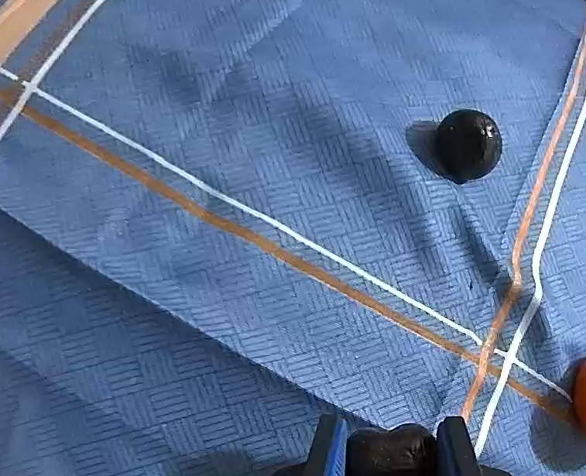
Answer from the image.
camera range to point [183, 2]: 16.8cm
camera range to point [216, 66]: 16.2cm
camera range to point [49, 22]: 15.7cm
